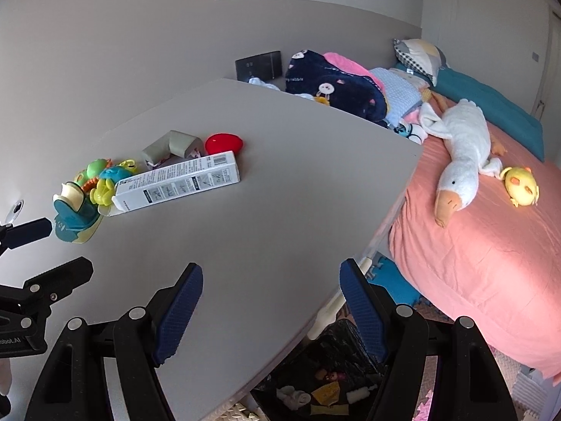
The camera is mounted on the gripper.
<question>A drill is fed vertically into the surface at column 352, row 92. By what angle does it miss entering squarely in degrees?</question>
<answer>About 31°.</answer>
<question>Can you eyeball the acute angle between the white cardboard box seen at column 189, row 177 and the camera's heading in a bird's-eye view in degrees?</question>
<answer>About 73°.</answer>
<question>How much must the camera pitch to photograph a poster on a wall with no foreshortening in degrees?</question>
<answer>About 49°.</answer>
